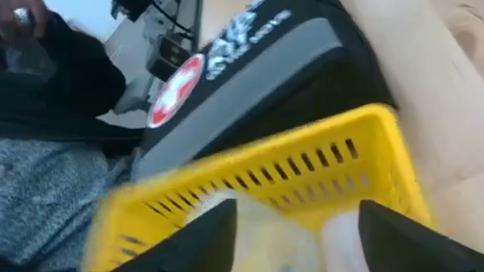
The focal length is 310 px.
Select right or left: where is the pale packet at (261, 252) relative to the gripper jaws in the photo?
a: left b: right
a
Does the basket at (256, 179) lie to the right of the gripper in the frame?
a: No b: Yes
a
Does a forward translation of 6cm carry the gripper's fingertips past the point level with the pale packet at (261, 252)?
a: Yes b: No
a
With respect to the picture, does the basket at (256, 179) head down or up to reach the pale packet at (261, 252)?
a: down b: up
a
